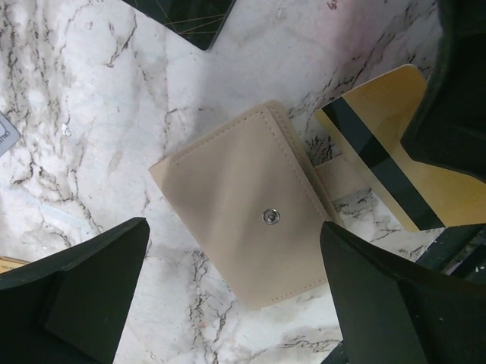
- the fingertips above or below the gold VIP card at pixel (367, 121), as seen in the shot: Below
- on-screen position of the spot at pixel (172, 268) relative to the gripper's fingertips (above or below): Below
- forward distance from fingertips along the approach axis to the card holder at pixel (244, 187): 14 millimeters
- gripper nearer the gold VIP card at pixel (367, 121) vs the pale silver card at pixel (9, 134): The gold VIP card
